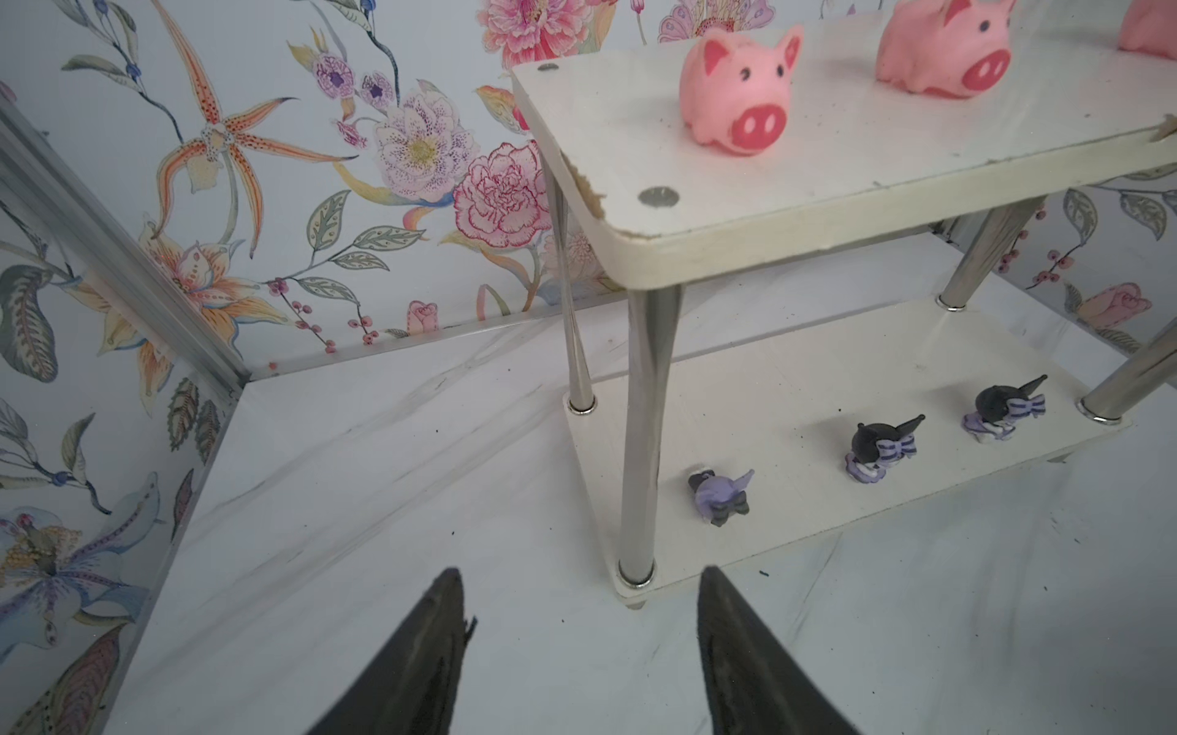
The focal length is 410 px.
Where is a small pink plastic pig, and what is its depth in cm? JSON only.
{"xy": [737, 75], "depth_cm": 12.4}
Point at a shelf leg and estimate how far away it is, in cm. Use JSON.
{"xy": [639, 568], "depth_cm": 29.7}
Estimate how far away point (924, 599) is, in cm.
35.2
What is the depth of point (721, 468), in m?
0.37
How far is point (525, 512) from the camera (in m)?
0.43
